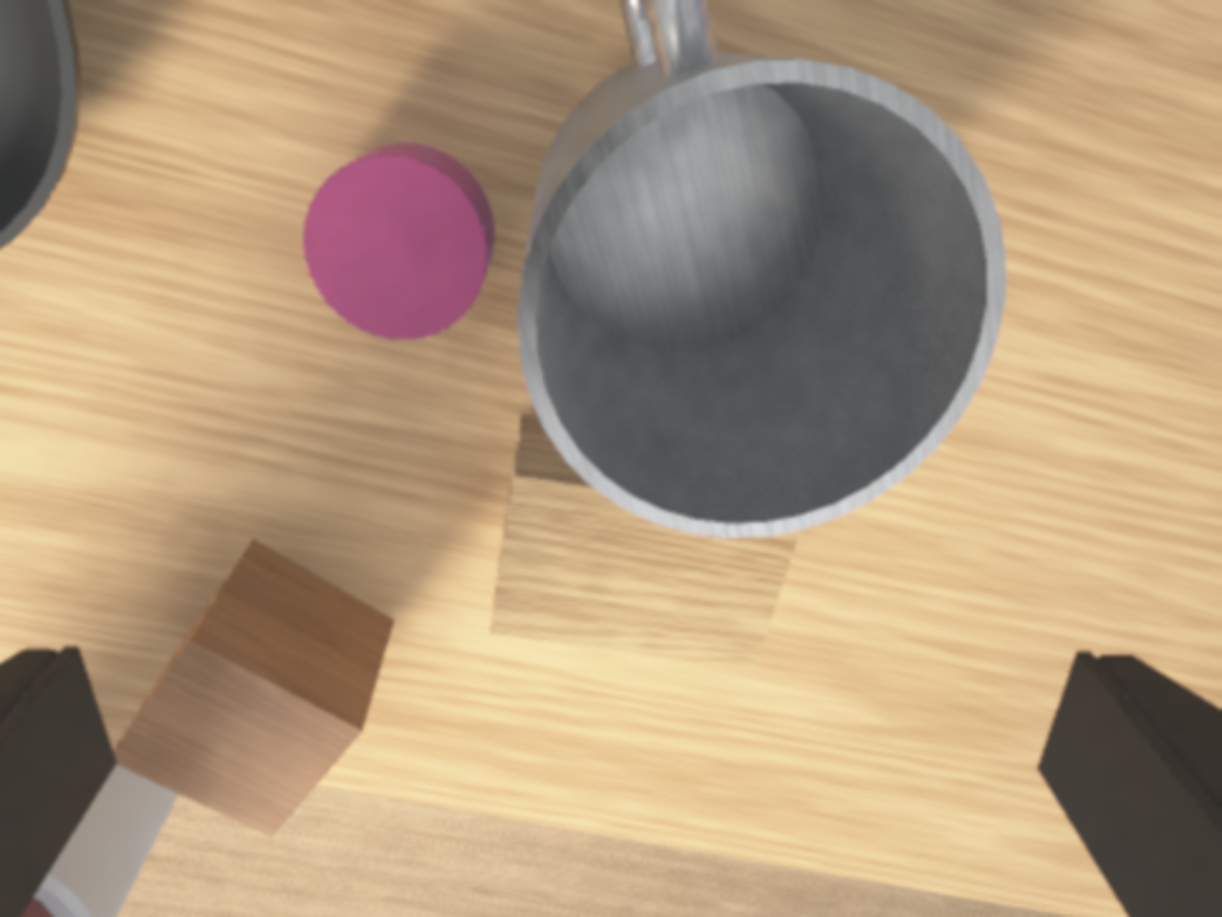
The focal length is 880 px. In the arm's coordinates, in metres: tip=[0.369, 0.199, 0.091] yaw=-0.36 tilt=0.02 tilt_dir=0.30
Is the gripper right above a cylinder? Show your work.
Cylinder: at (400, 241)
Going straight down, the gripper lands at: (567, 276)
Error right in the picture: about -0.041 m
Error up in the picture: about 0.013 m
Picture right, in the arm's axes = (cos(yaw), sin(yaw)) = (cos(-0.36), sin(-0.36)) = (0.936, -0.352)
Picture up, in the arm's axes = (-sin(yaw), cos(yaw)) = (0.352, 0.936)
Move = error right * picture right + error up * picture up = -0.041 * (0.936, -0.352) + 0.013 * (0.352, 0.936) = (-0.034, 0.027) m
Goal = tip + move = (0.369, 0.199) + (-0.034, 0.027) = (0.335, 0.226) m
Length of the move = sqrt((-0.034)^2 + 0.027^2) = 0.043 m
Lined up (within 0.02 m)? 0.043 >= 0.02, so no
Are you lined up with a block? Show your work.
Block: at (624, 572)
Going straight down, the gripper lands at: (567, 276)
Error right in the picture: about 0.016 m
Error up in the picture: about -0.073 m
Picture right, in the arm's axes = (cos(yaw), sin(yaw)) = (cos(-0.36), sin(-0.36)) = (0.936, -0.352)
Picture up, in the arm's axes = (-sin(yaw), cos(yaw)) = (0.352, 0.936)
Move = error right * picture right + error up * picture up = 0.016 * (0.936, -0.352) + (-0.073) * (0.352, 0.936) = (-0.011, -0.074) m
Goal = tip + move = (0.369, 0.199) + (-0.011, -0.074) = (0.358, 0.125) m
Length of the move = sqrt((-0.011)^2 + (-0.074)^2) = 0.075 m
Lined up (within 0.02 m)? 0.075 >= 0.02, so no
